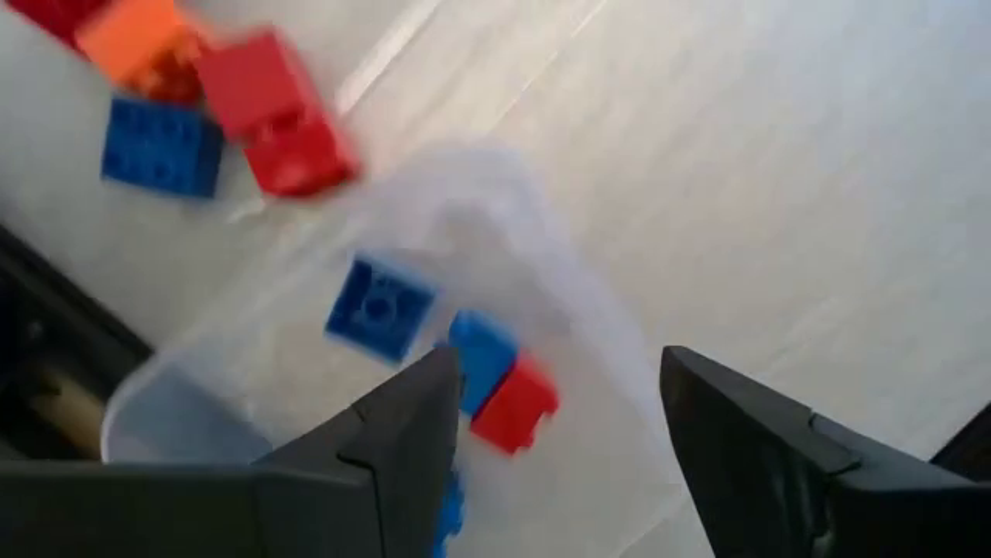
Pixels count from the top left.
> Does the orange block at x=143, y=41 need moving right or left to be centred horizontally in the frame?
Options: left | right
right
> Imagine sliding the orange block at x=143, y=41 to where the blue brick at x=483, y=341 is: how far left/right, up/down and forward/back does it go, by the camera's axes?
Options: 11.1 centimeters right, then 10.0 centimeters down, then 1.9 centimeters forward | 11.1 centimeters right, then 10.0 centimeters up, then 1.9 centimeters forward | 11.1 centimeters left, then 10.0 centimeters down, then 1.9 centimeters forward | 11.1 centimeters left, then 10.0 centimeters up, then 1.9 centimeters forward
11.1 centimeters right, then 10.0 centimeters down, then 1.9 centimeters forward
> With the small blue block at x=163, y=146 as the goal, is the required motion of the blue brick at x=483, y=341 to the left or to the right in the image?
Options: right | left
left
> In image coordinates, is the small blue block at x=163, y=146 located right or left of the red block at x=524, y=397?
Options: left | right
left
